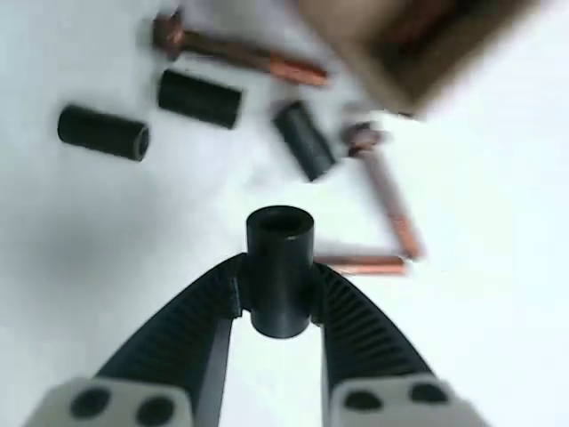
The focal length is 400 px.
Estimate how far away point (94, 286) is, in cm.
21.4
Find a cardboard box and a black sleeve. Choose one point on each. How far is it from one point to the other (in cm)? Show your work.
Cardboard box: at (419, 45), depth ≈ 16.1 cm
Black sleeve: at (280, 267), depth ≈ 12.0 cm
Difference across the image ≈ 9.9 cm
Depth difference = 16.1 − 12.0 = 4.1 cm
Straight-line distance = √(difference across the image² + depth difference²) = √(9.9² + 4.1²) = 10.7 cm
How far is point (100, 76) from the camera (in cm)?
17.7
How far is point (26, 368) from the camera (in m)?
0.230
